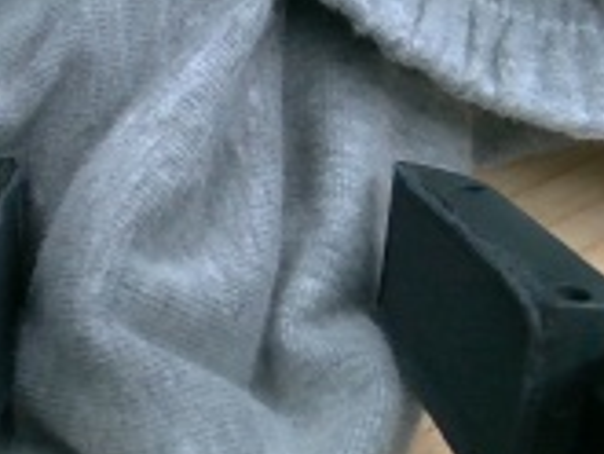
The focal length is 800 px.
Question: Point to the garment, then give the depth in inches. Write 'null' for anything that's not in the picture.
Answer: (173, 71), 3.3 in

